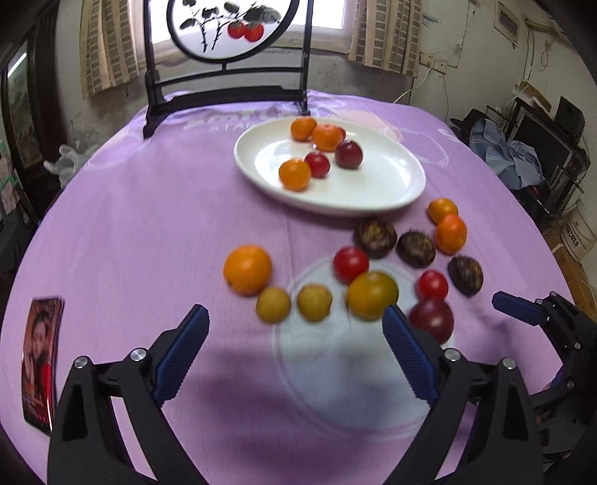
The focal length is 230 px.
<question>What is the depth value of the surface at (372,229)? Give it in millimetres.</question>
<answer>Around 208 mm</answer>
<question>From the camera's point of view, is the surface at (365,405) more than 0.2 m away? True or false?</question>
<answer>False</answer>
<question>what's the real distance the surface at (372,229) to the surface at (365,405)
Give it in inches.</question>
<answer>Around 6.0 in</answer>
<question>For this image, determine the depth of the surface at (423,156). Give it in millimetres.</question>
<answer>Around 354 mm</answer>
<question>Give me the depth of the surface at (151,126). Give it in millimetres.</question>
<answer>Around 377 mm</answer>
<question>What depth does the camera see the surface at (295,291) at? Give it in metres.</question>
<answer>Around 0.185 m</answer>
